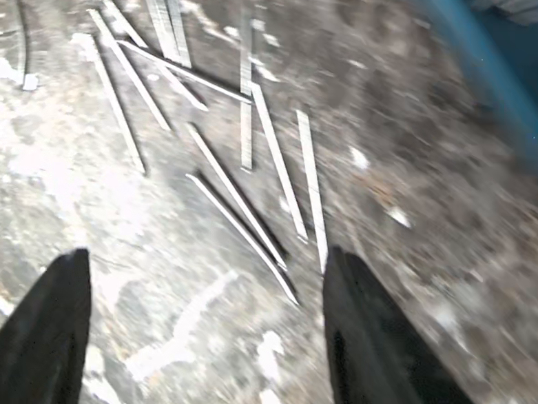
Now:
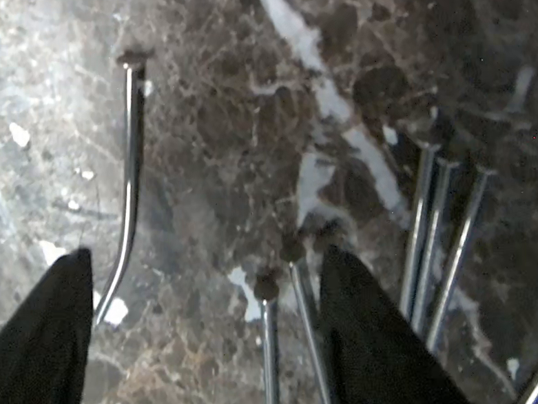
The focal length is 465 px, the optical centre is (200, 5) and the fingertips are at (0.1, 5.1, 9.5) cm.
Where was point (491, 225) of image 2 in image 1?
out of view
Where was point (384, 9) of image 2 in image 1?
out of view
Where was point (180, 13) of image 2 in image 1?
out of view
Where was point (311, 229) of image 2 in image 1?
out of view
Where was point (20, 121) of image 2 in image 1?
out of view
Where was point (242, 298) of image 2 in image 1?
[83, 49]
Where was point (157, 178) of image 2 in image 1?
[29, 4]
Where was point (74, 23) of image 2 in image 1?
out of view
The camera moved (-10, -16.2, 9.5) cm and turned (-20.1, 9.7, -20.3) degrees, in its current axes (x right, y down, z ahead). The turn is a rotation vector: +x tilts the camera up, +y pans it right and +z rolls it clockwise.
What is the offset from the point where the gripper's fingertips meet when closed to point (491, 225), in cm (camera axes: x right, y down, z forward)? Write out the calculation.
Same point in image 1: out of view, so can't triangulate
Depth by eye ~ 11.9 cm
Right of the camera ~ 7.5 cm
Down from the camera ~ 5.3 cm
Offset = (right, down, depth) - fingertips = (7.5, 5.3, 11.9) - (0.1, 5.1, 9.5) = (7.4, 0.2, 2.4) cm
Is that point where the fingertips would close? no
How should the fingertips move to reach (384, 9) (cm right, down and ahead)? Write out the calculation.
Same point in image 1: out of view, so can't triangulate
Depth by eye ~ 10.9 cm
Right of the camera = (x - centre x) * depth / focal length = (384 - 200) * 10.9 / 465 = 4.3 cm
Down from the camera = (y - centre y) * depth / focal length = (9 - 5) * 10.9 / 465 = 0.1 cm
Offset = (right, down, depth) - fingertips = (4.3, 0.1, 10.9) - (0.1, 5.1, 9.5) = (4.2, -5.0, 1.4) cm
Is that point where the fingertips would close? no
